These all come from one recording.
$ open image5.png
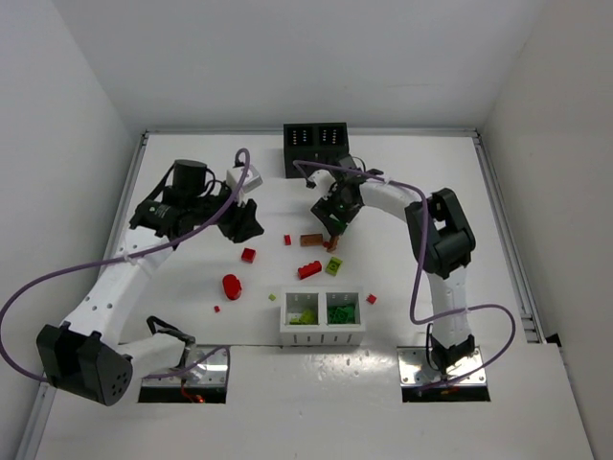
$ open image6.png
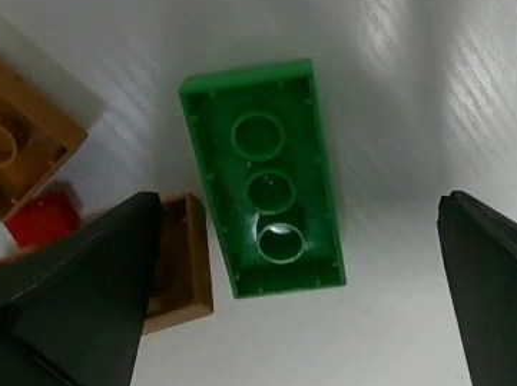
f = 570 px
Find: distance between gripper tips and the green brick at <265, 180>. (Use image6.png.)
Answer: 1.1 cm
